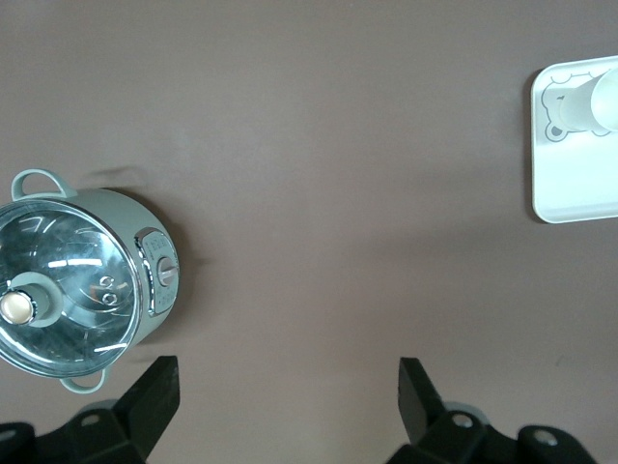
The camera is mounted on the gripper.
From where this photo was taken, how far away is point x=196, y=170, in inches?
about 22.6 in

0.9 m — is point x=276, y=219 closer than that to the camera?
yes

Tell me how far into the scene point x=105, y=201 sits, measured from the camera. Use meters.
about 0.511 m

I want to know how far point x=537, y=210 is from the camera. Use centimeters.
about 54.4 cm

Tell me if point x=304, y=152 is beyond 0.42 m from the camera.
yes

